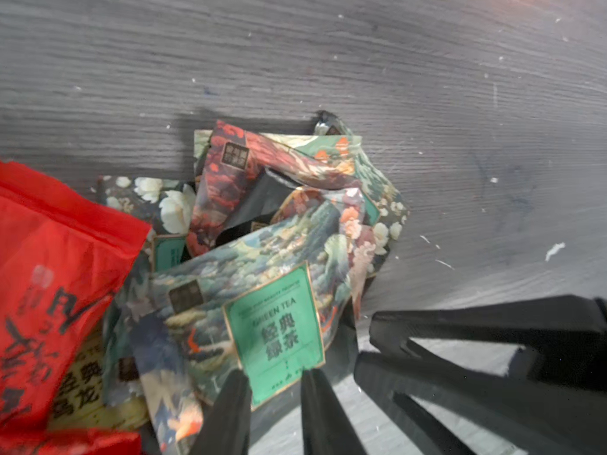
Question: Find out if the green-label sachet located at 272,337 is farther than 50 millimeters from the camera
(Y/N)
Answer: Y

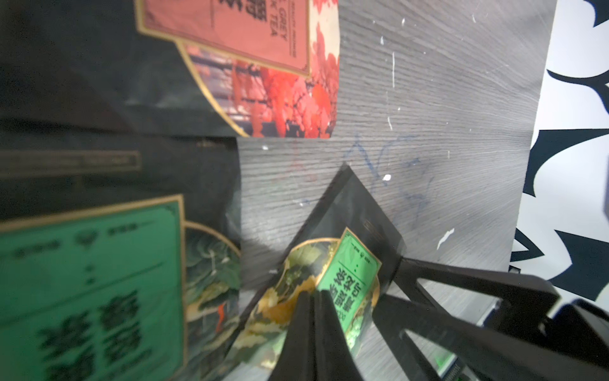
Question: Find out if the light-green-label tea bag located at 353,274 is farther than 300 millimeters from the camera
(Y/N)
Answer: N

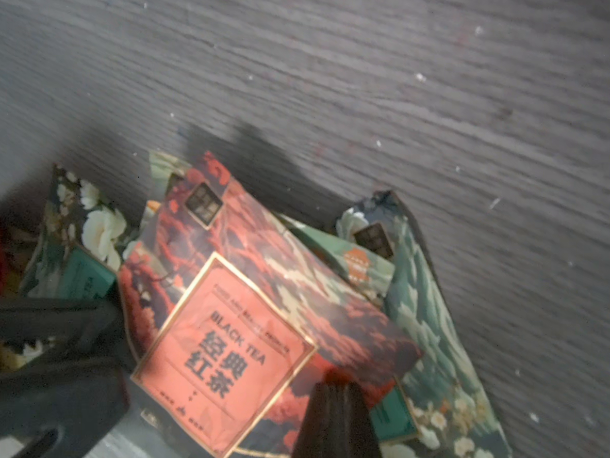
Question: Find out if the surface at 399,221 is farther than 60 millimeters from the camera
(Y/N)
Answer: Y

